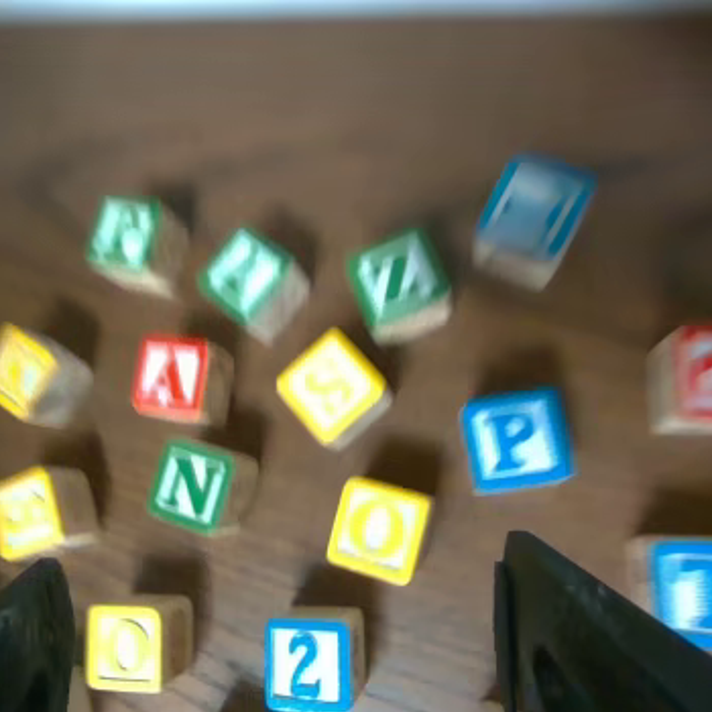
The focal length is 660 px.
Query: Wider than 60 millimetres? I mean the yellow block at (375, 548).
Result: Nope.
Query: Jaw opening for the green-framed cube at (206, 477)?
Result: Roughly 36 millimetres.
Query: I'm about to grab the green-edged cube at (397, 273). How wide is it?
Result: Roughly 32 millimetres.
